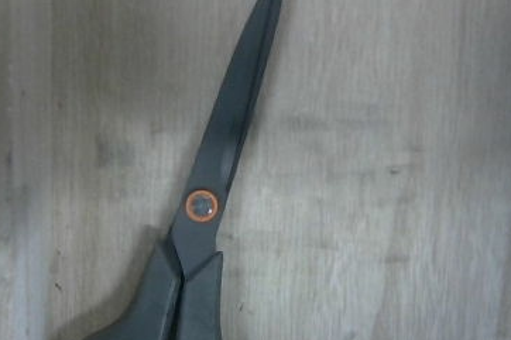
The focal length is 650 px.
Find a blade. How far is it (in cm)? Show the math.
Position in the image: (215, 164)
Edge pixels: (210, 116), (249, 126)
Size in pixels = √((249 - 210)² + (126 - 116)²) = 40 px
Real size ≈ 1.3 cm
Distance = focal length · real size / size in pixels = 650 · 1.3 / 40 = 21.1 cm
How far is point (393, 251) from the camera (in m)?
0.231
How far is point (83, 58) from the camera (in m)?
0.214
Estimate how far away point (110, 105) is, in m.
0.216
